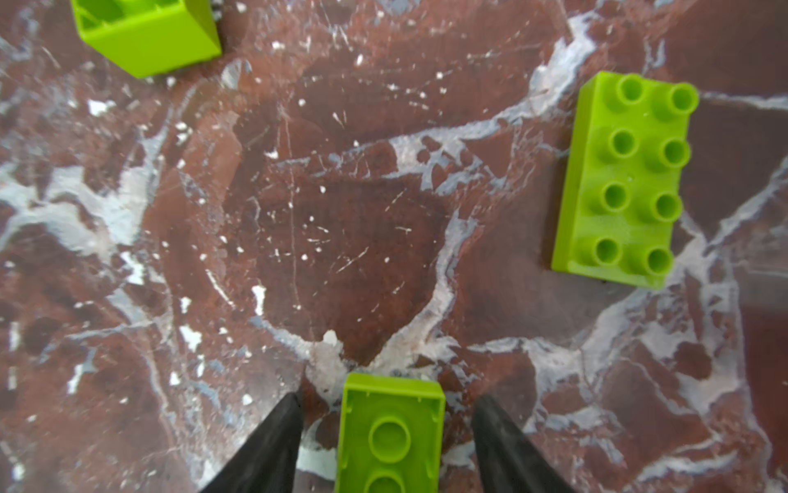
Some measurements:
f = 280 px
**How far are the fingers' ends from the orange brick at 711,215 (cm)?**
I can't spot any orange brick.

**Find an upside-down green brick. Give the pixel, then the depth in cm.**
390,436, 8.8 centimetres

